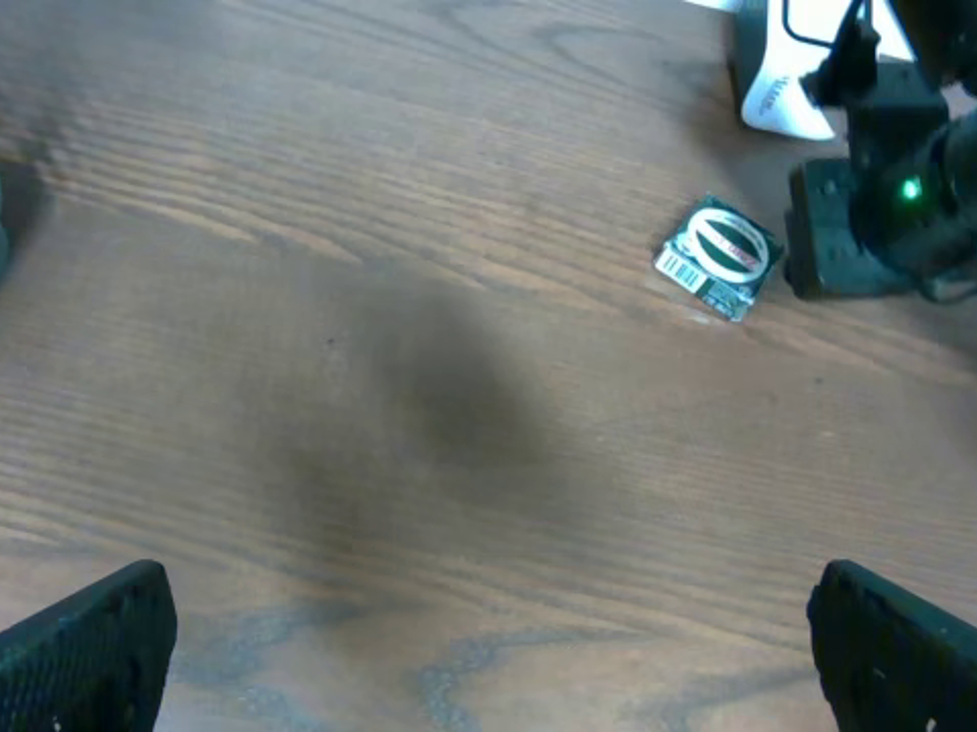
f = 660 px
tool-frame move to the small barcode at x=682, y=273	Right 12.4 cm; down 6.0 cm; forward 33.5 cm.
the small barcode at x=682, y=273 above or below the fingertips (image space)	Above.
